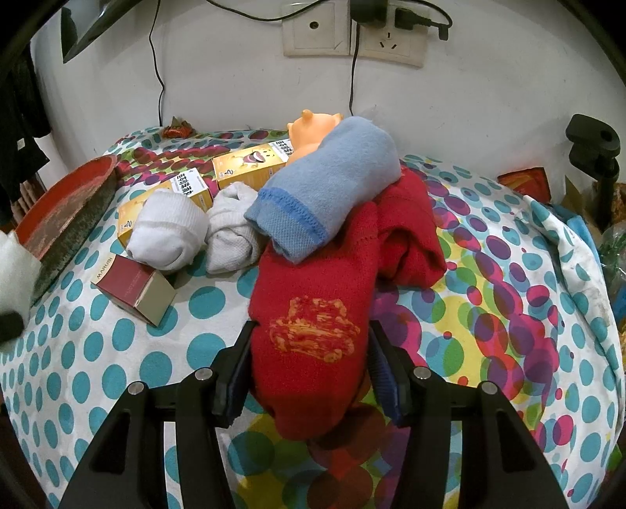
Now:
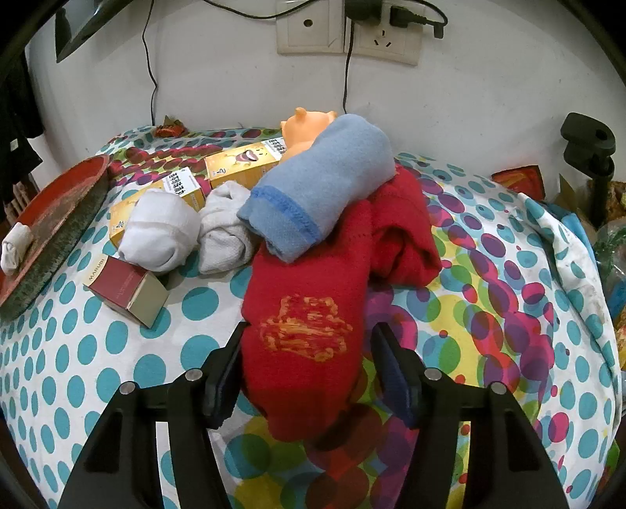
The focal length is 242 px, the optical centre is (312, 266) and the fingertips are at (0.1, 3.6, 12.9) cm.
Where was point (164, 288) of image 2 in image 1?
[171, 287]
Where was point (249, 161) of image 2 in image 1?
[256, 162]
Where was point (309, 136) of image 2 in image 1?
[315, 138]
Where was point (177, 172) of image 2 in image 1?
[184, 173]
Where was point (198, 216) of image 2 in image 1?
[205, 216]
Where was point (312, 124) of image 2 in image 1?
[318, 126]
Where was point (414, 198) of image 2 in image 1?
[420, 200]
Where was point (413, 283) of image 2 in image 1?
[419, 284]
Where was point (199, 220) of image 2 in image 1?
[207, 220]
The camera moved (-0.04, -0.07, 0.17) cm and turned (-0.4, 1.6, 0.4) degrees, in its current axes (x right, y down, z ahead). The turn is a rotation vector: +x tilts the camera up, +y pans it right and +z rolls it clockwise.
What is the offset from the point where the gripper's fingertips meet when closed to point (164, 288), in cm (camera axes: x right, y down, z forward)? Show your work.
In image 1: (171, 287)
Lens distortion: too large to triangulate
Depth ~ 13.4 cm
Right of the camera ~ -9.5 cm
Down from the camera ~ 1.5 cm
Offset = (right, down, depth) - fingertips = (-9.5, 1.5, 13.4) - (0.1, 3.6, 12.9) = (-9.6, -2.1, 0.5) cm
Between the fingers? no
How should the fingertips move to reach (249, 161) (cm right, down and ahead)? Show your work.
In image 1: (256, 162)
Lens distortion: small
Without the rotation = (256, 162) rotated by (0.4, -1.6, -0.4) degrees = (248, 160)
Shift in x = 248 - 249 = -1 px, too small to triangulate
Depth ~ 18.9 cm
Right of the camera ~ -5.4 cm
Down from the camera ~ -9.0 cm
Offset = (right, down, depth) - fingertips = (-5.4, -9.0, 18.9) - (0.1, 3.6, 12.9) = (-5.5, -12.6, 6.0) cm
Between the fingers? no
